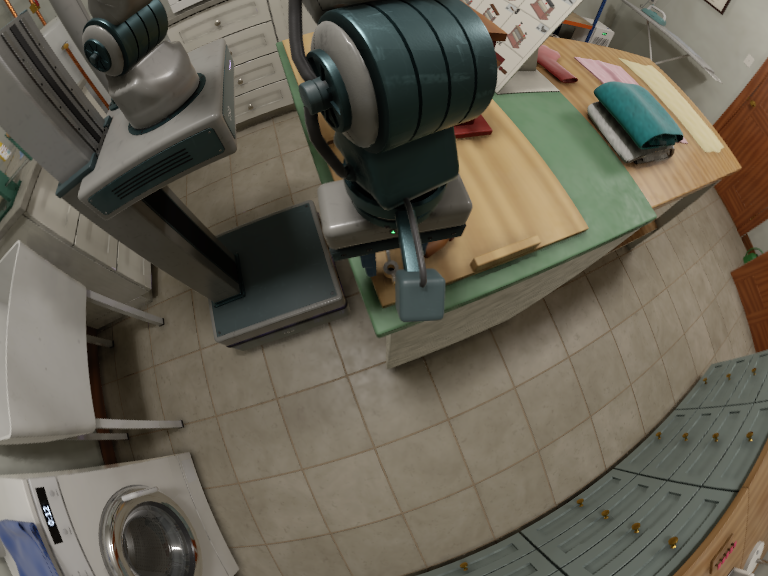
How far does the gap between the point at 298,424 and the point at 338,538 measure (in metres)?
0.52

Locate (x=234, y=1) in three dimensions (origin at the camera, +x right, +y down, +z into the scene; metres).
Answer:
(-0.674, -1.292, 0.814)

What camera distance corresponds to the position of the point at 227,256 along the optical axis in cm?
94.7

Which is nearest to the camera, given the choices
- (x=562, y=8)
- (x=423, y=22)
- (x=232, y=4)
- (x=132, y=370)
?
(x=423, y=22)

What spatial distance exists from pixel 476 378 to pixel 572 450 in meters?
0.59

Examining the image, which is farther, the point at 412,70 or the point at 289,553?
the point at 289,553

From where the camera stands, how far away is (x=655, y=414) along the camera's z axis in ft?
3.40

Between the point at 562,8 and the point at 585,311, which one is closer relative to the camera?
the point at 562,8

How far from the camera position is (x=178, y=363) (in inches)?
45.30

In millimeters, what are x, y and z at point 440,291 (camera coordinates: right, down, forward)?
(29, 2, 153)

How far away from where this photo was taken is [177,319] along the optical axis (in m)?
1.22

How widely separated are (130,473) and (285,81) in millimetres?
1940

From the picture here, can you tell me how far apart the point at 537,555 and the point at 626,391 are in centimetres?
89.3

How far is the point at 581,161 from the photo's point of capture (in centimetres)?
44.4

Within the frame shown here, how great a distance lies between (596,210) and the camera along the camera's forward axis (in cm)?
40.9

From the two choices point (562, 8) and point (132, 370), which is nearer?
point (562, 8)

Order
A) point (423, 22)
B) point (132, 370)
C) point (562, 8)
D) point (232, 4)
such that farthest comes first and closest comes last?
point (132, 370) → point (232, 4) → point (562, 8) → point (423, 22)

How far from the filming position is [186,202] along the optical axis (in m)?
1.44

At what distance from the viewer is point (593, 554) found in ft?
1.63

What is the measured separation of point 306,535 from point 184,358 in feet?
3.08

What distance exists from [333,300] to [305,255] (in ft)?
0.64

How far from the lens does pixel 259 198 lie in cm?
142.2

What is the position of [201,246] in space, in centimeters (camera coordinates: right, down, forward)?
(-51.8, -11.8, 75.3)
